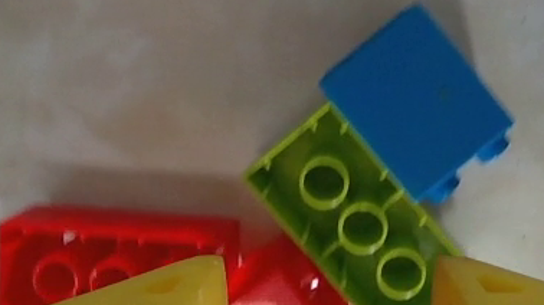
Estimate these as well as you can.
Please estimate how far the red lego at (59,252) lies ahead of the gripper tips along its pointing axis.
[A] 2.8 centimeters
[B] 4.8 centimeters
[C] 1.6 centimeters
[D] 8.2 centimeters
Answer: [B]
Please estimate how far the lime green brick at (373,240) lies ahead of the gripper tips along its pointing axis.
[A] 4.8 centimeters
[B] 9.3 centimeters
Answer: [A]
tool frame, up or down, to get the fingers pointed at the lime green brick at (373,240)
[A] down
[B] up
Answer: [A]
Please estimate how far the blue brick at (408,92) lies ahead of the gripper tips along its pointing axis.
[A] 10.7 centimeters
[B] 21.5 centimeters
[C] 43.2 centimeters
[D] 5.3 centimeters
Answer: [D]
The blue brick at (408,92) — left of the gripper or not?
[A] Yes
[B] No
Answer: [B]
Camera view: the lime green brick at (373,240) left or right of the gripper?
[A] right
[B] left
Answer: [A]
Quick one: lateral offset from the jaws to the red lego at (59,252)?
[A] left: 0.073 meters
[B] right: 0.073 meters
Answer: [A]
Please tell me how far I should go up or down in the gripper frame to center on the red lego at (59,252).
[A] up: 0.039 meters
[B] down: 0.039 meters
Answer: [B]
